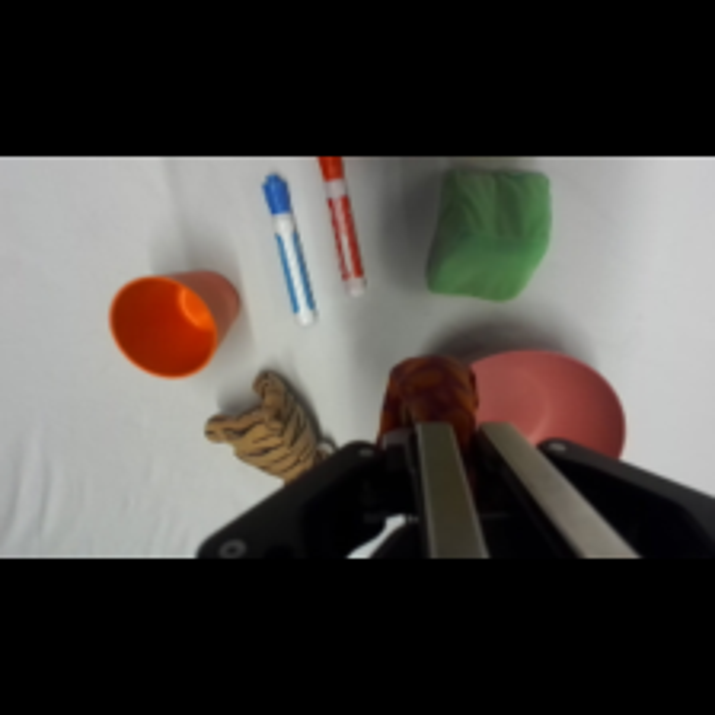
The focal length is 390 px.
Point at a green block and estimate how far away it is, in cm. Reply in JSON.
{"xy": [496, 228], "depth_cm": 27.9}
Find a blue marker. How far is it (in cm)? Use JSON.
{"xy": [276, 189], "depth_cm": 30.2}
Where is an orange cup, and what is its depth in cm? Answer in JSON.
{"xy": [167, 327], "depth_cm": 32.9}
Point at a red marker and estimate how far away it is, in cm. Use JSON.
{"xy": [333, 173], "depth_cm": 29.6}
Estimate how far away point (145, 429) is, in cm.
40.5
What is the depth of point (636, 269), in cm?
32.3
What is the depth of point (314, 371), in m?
0.372
